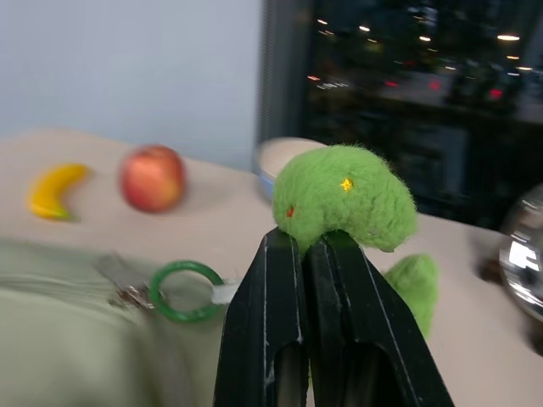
Where along the depth axis is the point at <316, 154>, counting from the camera in millimetres? Tell me briefly.
Answer: Close to 97 mm.
How far is the point at <269, 24> to the point at <316, 154> in millimetres? Tell me briefly.
Answer: Straight line: 665 mm.
What is the direct line distance between the point at <37, 187> and the point at <526, 233> in millimetres? Answer in a sentence.
Answer: It comes to 621 mm.
Depth of the point at <526, 233> from the viewer in millimetres? Tell me briefly.
Answer: 372 mm or so.
camera to the point at <320, 292> distance pls
Report lengths in millimetres. Tell me briefly.
Answer: Approximately 68 mm.
How far is it from the point at <344, 314> over to the point at <320, 292> in millimetres? Answer in a sentence.
Answer: I'd say 7 mm.
